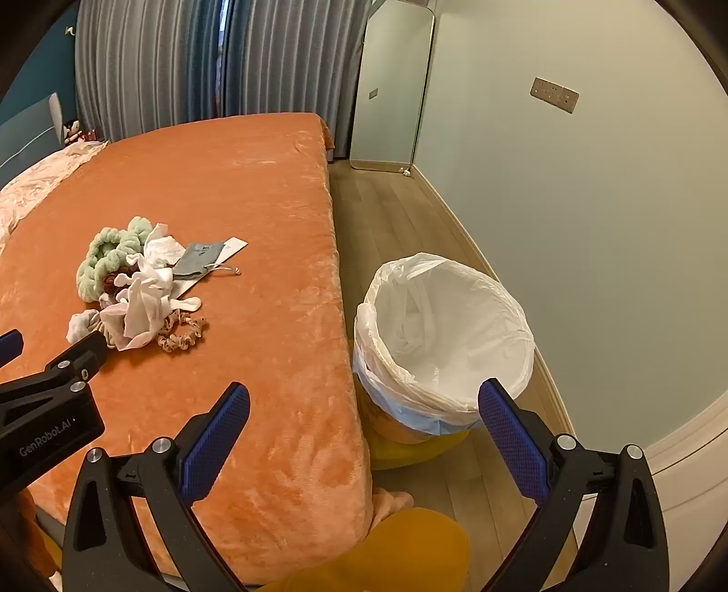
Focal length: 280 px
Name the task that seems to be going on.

tidying up small items or rubbish

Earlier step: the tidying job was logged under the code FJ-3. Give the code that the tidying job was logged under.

The tidying job was logged under the code FJ-3.

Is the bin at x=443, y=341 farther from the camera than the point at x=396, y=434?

Yes

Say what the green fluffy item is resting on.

the orange bedspread

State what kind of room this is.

a bedroom

